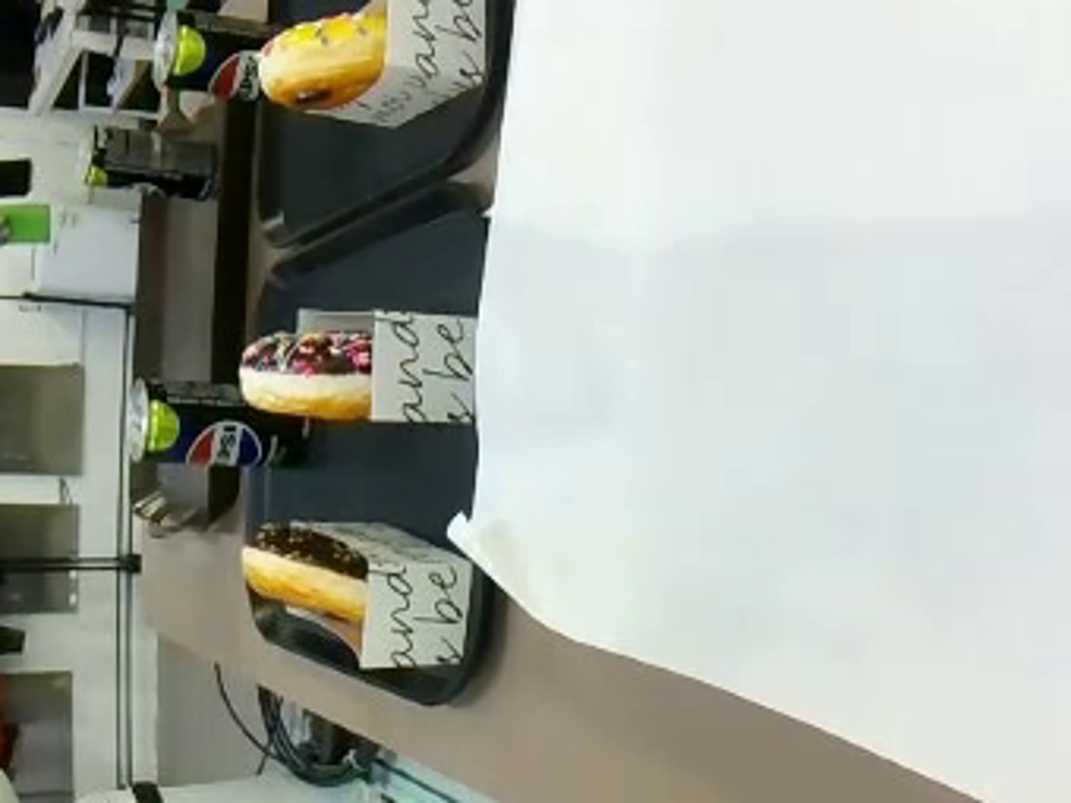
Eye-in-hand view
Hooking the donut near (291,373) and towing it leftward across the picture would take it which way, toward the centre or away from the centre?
away from the centre
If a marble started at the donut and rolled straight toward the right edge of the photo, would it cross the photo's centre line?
yes
